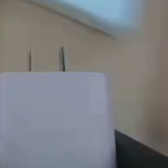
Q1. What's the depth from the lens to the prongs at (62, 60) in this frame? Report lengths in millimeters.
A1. 155

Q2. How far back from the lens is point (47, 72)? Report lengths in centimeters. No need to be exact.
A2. 9

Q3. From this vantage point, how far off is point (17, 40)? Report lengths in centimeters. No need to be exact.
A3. 15

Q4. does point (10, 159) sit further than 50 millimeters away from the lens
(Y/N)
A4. Y

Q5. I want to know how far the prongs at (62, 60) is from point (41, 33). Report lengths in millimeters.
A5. 19

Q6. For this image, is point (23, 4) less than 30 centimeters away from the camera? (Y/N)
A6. Y

